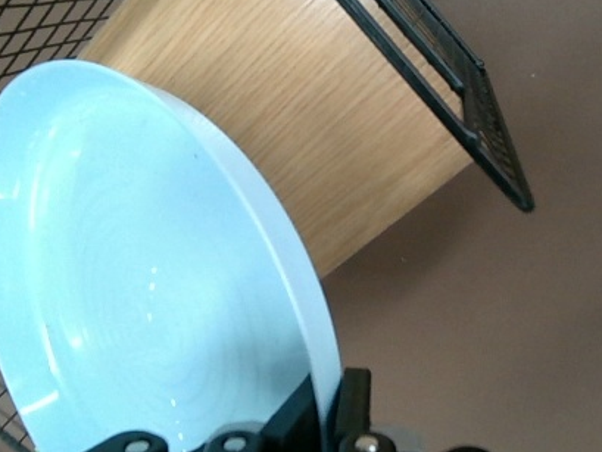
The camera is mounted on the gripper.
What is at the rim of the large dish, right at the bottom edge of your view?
Your black gripper
Which of these two is further from the camera: point (x=149, y=100), point (x=221, y=3)?
Point (x=221, y=3)
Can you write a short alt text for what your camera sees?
A black gripper at the rim of a pale blue dish, with a wooden surface and black wire mesh behind it.
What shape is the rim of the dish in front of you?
Round, with a curved edge
Which sits further from the lens, the plate at (x=142, y=299) or point (x=293, y=296)?
The plate at (x=142, y=299)
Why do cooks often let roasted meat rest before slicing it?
Resting helps the meat hold on to more of its juices when it is cut.
